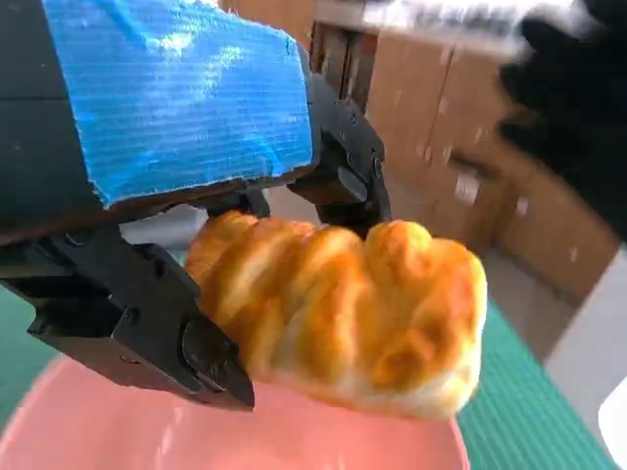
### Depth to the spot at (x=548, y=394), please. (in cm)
32.0 centimeters

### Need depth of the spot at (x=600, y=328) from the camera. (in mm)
813 millimeters

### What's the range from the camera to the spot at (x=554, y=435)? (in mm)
287 millimeters

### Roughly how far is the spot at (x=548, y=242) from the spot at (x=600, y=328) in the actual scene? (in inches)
38.8 inches

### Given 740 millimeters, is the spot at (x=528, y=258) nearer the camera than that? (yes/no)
No

